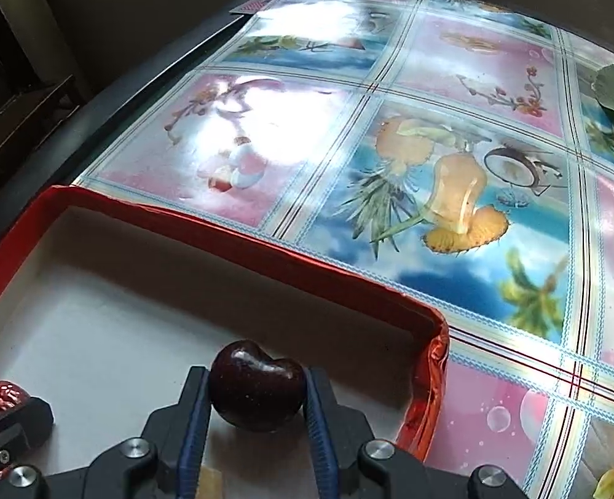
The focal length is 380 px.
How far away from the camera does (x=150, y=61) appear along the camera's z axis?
0.302 meters

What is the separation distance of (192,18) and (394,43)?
122.8 centimetres

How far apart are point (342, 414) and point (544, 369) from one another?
0.302 ft

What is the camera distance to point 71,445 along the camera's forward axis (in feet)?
0.377

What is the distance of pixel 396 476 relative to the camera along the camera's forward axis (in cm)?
6.7

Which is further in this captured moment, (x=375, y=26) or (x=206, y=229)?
(x=375, y=26)

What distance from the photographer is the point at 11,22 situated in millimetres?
977

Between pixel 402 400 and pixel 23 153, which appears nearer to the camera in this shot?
pixel 402 400

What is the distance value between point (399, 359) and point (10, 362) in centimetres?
17.9

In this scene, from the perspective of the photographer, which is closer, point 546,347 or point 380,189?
point 546,347

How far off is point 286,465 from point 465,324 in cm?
8.6

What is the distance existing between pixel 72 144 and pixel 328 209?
19.5cm

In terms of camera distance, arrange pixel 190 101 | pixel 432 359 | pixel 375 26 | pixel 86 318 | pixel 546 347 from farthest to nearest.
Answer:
pixel 375 26 > pixel 190 101 > pixel 86 318 > pixel 546 347 > pixel 432 359

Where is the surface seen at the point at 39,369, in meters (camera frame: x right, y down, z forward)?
(-0.121, 0.054, 0.135)

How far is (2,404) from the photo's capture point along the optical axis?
0.108 m

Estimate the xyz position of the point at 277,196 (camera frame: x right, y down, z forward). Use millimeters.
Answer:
(-14, -26, 187)

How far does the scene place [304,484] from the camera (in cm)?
10.7

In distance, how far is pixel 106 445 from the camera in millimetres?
116

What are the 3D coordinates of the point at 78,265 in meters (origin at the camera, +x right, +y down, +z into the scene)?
(-0.115, 0.006, 0.166)

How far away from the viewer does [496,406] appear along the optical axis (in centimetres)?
11.8

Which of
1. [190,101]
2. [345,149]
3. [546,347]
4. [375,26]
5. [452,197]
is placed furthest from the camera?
[375,26]

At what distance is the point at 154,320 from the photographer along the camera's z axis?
146 millimetres

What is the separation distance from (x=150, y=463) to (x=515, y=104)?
0.283m
